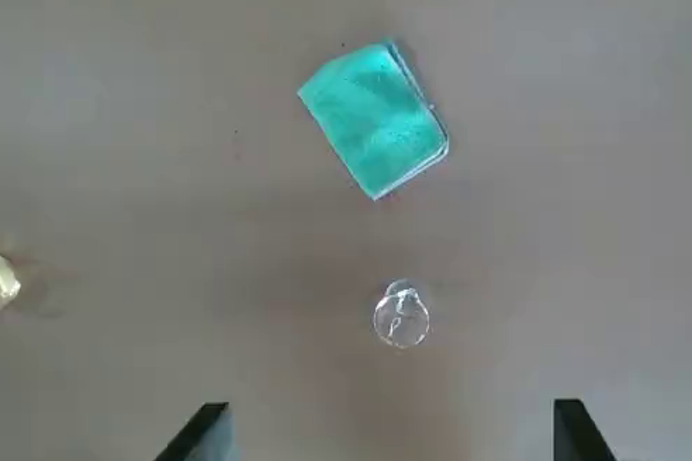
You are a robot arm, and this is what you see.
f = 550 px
(1) Verify: width of the green cloth > 300 millimeters?
Options: Yes | No
Solution: No
(2) How far is the green cloth from me, looking through this camera?
Options: 1310 millimeters | 1965 millimeters | 873 millimeters | 582 millimeters
Solution: 582 millimeters
